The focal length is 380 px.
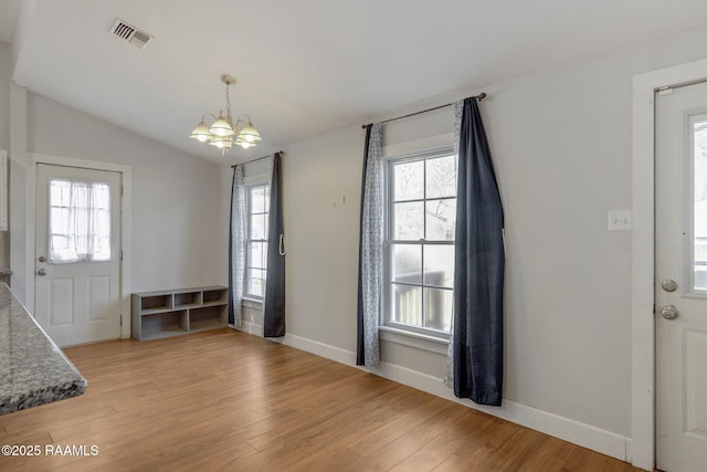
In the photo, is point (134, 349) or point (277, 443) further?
point (134, 349)

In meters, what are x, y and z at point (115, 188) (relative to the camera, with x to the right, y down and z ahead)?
(-3.07, -0.61, 4.89)

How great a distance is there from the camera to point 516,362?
8.82ft

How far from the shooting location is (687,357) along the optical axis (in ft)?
6.85

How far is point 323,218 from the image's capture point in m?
4.15

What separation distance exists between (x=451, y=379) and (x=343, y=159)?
7.67 ft

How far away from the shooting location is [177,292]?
515cm

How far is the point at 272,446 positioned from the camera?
2.37 m

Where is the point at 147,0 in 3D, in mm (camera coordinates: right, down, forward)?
(-1402, -1602, 2578)

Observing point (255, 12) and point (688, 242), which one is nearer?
point (688, 242)

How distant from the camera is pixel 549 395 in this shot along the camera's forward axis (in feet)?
8.31

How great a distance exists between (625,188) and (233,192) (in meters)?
4.50

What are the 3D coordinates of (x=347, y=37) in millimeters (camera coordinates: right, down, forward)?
(-42, -1360, 2590)

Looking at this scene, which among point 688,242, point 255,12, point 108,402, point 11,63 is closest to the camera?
point 688,242

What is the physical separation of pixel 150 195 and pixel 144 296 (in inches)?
54.2

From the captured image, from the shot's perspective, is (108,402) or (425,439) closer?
(425,439)

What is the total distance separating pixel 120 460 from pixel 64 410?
99cm

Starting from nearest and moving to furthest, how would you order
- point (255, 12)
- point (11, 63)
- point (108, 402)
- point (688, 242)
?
point (688, 242)
point (255, 12)
point (108, 402)
point (11, 63)

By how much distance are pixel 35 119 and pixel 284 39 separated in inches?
139

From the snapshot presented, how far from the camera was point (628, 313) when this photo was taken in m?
2.25

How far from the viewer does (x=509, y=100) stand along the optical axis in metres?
2.73

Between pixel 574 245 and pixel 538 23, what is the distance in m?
1.37

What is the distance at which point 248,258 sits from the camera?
17.6 feet
